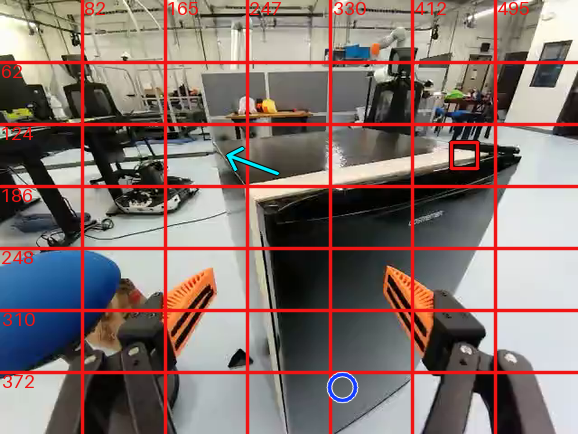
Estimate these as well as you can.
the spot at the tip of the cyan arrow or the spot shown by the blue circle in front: the spot at the tip of the cyan arrow
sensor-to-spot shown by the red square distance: 36.5 cm
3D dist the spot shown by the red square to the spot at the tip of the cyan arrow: 41.3 cm
